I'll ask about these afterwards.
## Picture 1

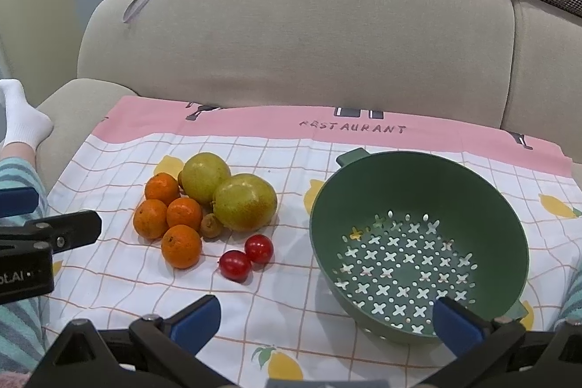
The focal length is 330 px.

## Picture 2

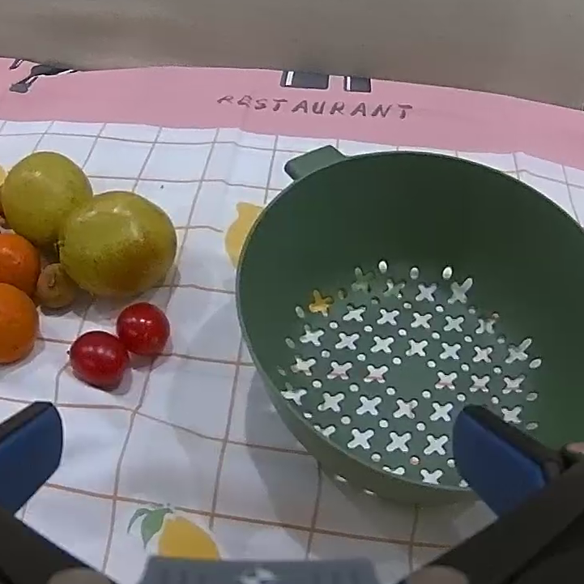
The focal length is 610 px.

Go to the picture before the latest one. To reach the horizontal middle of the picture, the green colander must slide left.
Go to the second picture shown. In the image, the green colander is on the right.
